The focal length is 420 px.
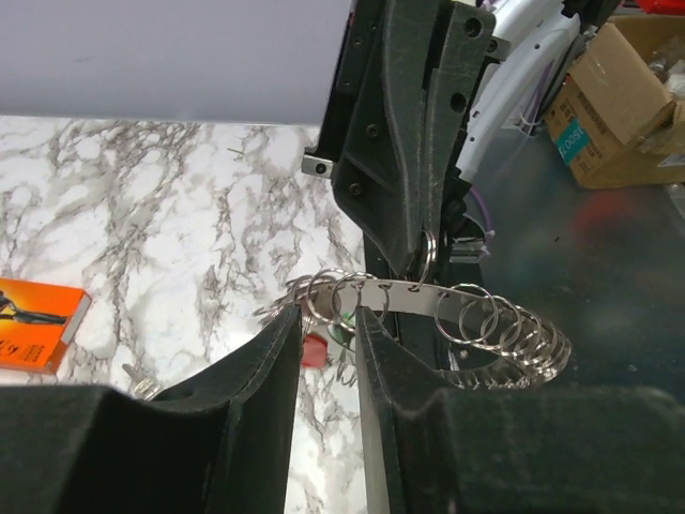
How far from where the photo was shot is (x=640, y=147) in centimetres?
60.7

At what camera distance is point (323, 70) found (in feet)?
2.329

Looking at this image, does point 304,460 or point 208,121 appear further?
point 208,121

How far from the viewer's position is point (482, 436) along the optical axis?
31 mm

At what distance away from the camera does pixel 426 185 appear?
16.7 cm

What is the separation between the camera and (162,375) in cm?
47.5

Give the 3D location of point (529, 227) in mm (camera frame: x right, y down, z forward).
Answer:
(286, -54, 649)

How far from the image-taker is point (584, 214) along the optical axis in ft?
2.220

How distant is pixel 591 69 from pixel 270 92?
1.711ft

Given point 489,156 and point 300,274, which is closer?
point 300,274

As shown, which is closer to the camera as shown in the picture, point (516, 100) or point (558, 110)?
point (516, 100)

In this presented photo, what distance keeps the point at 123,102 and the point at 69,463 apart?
0.853 metres

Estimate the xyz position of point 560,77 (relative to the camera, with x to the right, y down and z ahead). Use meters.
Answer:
(0.365, -0.313, 0.705)

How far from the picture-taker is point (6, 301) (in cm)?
48.4

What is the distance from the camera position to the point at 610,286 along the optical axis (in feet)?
1.969

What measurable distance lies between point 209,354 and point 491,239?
1.408 ft

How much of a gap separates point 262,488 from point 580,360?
55.2 cm
